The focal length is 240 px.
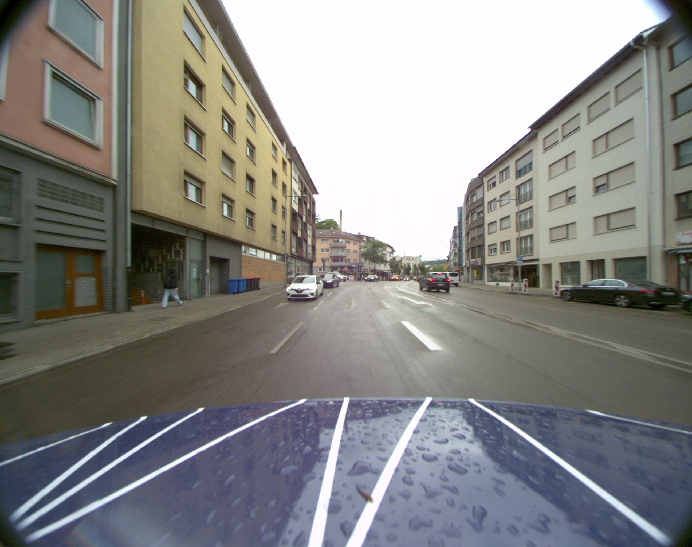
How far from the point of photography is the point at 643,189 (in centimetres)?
1535

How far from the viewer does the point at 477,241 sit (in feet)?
118

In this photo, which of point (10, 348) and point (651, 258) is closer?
point (10, 348)

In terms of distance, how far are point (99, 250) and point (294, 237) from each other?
2423 centimetres

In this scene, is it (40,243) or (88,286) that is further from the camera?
(88,286)

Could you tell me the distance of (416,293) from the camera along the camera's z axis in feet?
64.4

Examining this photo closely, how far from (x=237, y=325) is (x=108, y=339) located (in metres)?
3.14

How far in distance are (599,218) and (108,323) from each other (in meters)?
29.3

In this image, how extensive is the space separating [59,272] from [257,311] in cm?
629

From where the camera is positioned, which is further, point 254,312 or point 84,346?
point 254,312

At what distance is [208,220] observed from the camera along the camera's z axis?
45.6 ft

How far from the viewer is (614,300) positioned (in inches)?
481

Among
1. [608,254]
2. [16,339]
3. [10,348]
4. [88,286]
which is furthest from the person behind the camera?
[608,254]

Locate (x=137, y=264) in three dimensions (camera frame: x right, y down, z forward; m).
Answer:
(-11.50, -0.62, 13.32)

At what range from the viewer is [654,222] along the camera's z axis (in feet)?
48.6

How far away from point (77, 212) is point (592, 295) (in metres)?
23.0

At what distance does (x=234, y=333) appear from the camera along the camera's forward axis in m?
7.12

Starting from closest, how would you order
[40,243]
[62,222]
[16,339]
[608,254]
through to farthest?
[16,339], [40,243], [62,222], [608,254]

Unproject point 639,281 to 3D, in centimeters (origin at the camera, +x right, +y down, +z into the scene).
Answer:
(1908, 34, 1587)

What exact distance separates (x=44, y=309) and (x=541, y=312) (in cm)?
1787

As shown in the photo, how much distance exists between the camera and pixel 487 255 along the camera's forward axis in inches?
1311

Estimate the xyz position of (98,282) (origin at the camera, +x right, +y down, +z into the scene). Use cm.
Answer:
(-899, 25, 876)

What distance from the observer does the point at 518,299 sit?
54.3 ft
